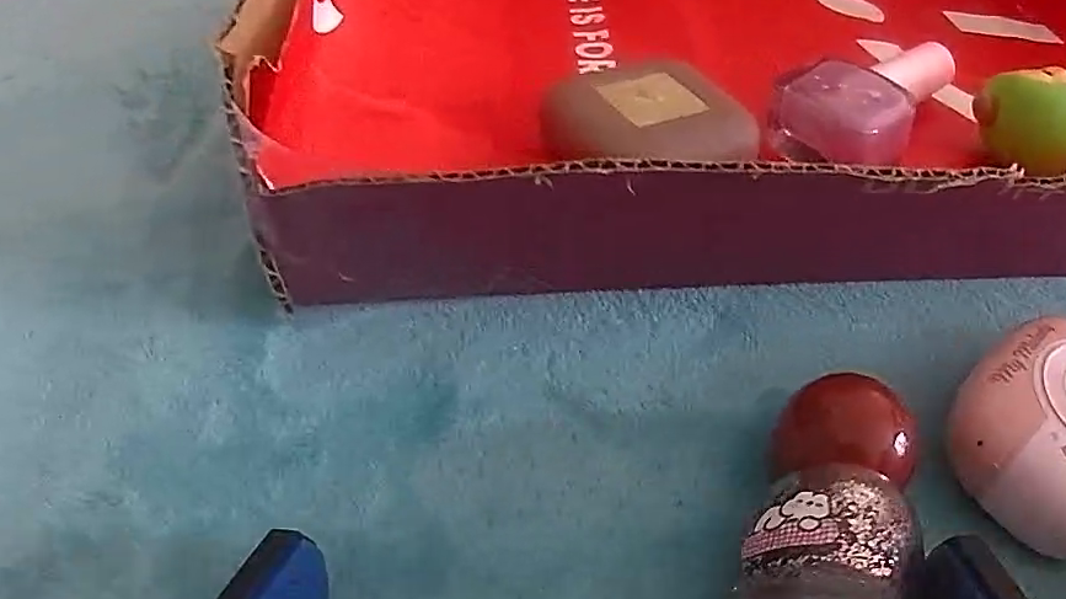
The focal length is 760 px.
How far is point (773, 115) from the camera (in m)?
0.20
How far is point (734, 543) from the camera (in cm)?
12.8
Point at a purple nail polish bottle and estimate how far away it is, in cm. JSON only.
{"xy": [839, 112], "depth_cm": 19.1}
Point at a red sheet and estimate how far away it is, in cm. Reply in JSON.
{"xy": [435, 28], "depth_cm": 22.7}
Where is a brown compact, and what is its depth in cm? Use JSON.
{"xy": [647, 107], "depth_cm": 18.7}
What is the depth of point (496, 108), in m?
0.21
